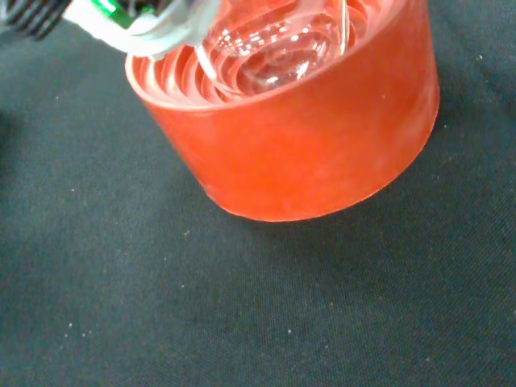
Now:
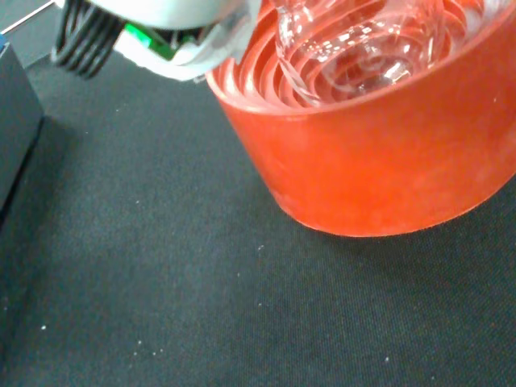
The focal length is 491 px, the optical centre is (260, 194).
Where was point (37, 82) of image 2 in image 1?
out of view
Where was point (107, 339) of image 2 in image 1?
[40, 323]
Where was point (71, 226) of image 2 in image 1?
[8, 215]
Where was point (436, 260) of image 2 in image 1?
[338, 241]
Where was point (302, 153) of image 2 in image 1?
[214, 146]
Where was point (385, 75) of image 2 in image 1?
[297, 71]
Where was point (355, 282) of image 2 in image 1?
[269, 263]
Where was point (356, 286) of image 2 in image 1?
[269, 267]
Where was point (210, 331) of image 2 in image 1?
[136, 312]
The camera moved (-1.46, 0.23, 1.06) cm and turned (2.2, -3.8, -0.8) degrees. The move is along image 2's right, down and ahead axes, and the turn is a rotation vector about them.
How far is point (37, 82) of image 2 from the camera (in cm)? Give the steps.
Match in image 1: out of view, so can't triangulate
Depth by eye ≈ 35.8 cm
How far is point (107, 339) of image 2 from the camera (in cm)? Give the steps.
Match in image 1: (40, 323)
Lens distortion: small
Corrected for the turn = (40, 323) rotated by (-2.2, 3.8, 0.8) degrees = (74, 337)
Shift in x = 74 - 107 = -33 px
Pixels from centre = 74 - 260 = -186 px
Depth = (focal length × move right - pixels from centre × move ahead) / shift = (491 × (-1.46) - (-186) × 1.06) / (-33) = (-716.86 - (-197.16)) / (-33) = -519.7 / (-33) = 15.7 cm
